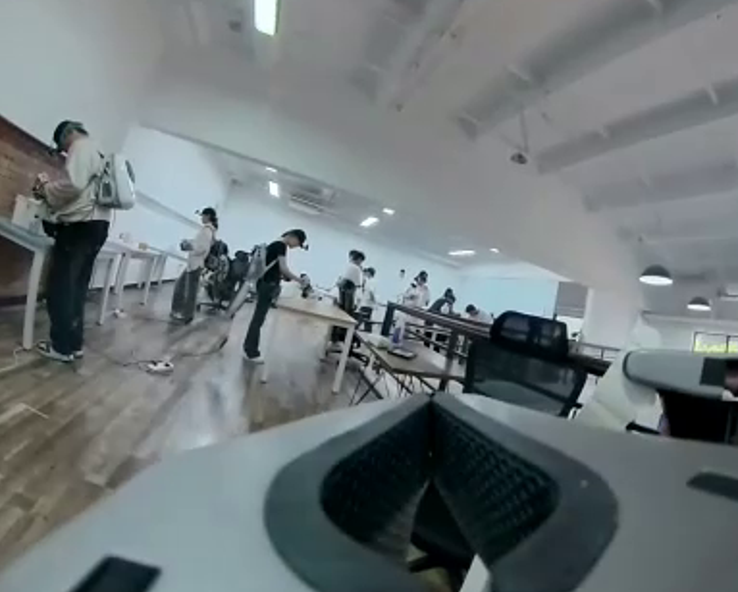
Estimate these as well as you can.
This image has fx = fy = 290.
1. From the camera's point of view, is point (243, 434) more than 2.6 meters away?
No.
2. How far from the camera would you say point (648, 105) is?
1.83 meters.
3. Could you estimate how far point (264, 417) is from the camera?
2.07 meters.
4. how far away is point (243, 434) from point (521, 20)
3.79 meters.
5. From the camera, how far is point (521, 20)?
1.56 meters.
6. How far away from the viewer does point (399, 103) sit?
3.04 meters.
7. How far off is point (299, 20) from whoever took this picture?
2.10 meters.
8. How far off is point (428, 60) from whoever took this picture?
2.19 meters.
